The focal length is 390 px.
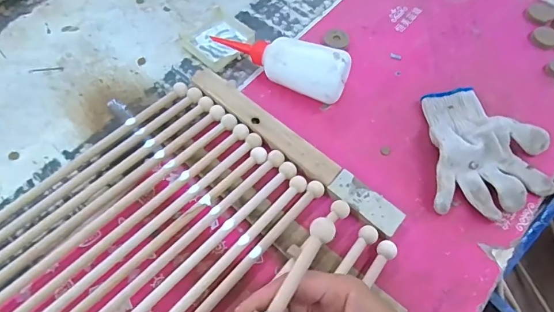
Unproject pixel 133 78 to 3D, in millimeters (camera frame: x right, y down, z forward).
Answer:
(-183, -99, 496)

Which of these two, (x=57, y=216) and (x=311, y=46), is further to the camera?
(x=311, y=46)

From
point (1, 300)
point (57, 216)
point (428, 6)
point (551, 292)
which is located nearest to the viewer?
point (1, 300)

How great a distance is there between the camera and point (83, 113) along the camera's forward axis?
0.464 metres

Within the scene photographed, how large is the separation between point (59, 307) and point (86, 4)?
40.8 cm

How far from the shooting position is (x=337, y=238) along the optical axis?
408 mm

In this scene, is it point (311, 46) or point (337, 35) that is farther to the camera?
point (337, 35)

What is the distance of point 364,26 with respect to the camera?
0.545m

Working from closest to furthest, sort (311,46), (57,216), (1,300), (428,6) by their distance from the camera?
(1,300) → (57,216) → (311,46) → (428,6)

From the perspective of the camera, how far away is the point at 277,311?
10.67 inches

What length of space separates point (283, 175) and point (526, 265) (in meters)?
0.932

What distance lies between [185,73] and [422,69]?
0.311 metres

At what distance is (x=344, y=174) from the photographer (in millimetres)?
427

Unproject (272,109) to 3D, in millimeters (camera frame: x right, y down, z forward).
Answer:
(-5, -58, 492)

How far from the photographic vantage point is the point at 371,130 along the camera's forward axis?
47.0cm

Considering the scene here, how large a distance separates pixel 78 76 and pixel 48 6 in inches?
5.65

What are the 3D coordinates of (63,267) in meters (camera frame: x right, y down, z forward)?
(-0.210, 0.110, 0.383)

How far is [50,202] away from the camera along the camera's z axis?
0.412 meters

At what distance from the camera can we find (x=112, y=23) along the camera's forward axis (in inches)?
21.16

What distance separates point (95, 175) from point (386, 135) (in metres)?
0.334

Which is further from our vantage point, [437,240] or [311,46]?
[311,46]

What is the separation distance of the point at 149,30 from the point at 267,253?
0.343 meters

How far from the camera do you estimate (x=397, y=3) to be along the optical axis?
580 mm
